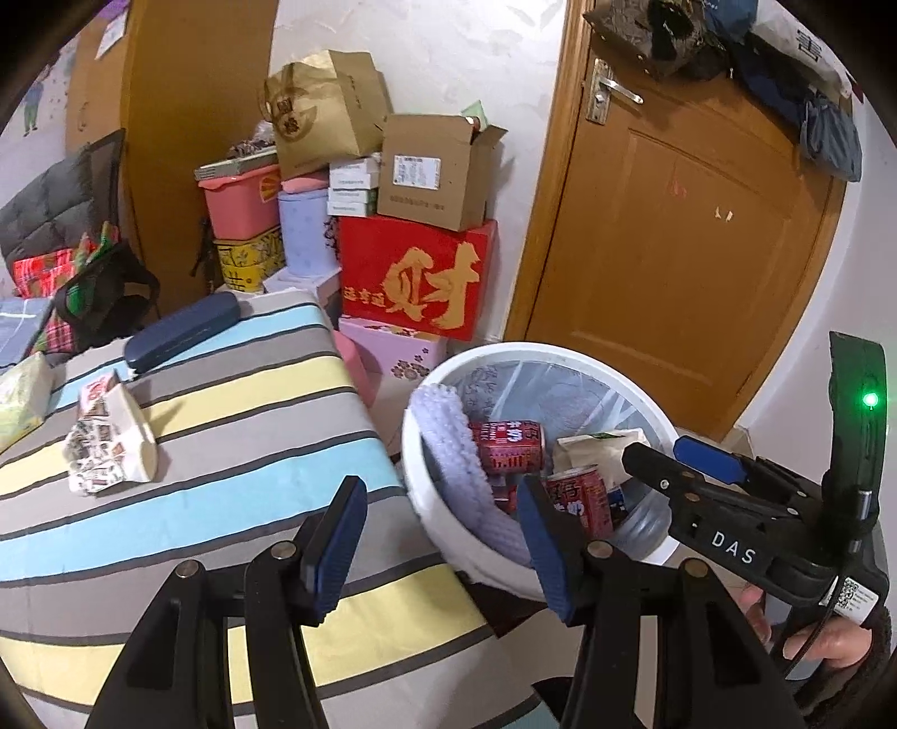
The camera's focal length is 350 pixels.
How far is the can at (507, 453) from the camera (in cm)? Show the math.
Real size ≈ 4.9 cm
Edge pixels: (506, 421), (508, 474)
Size in the image = √((508 − 506)² + (474 − 421)²) = 53 px
Depth = focal length × real size / size in the image = 350 × 4.9 / 53 = 32.4 cm
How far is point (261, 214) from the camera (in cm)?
79.3
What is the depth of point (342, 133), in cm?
59.4
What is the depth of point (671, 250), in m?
0.696
